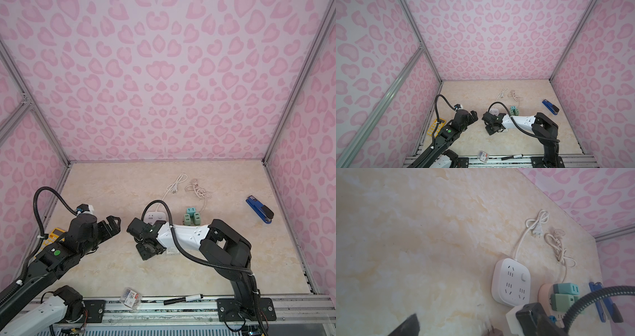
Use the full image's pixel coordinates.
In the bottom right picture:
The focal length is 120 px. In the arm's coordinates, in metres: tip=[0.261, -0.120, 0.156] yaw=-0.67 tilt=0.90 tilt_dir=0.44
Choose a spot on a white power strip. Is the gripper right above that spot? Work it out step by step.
White power strip: at (511, 284)
Spot straight below the gripper: (434, 307)
Error right in the image ≈ 0.162 m
Error up in the image ≈ 0.040 m
Image right, in the arm's axes = (cos(yaw), sin(yaw)) = (cos(-0.67), sin(-0.67)) = (0.784, -0.621)
Image up, in the arm's axes = (-sin(yaw), cos(yaw)) = (0.621, 0.784)
Move = error right × image right + error up × image up = 0.162 × (0.784, -0.621) + 0.040 × (0.621, 0.784) = (0.152, -0.069) m
Goal = tip + move = (0.261, -0.120) + (0.152, -0.069) = (0.413, -0.189) m
Distance to move = √(0.152² + (-0.069)²) = 0.167 m
Lined up (within 0.02 m)? 0.167 ≥ 0.02, so no
